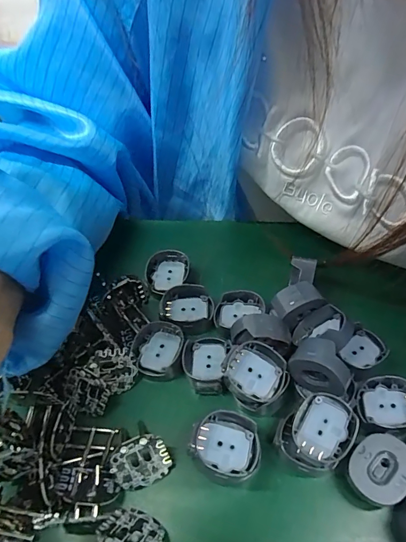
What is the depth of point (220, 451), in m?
0.15
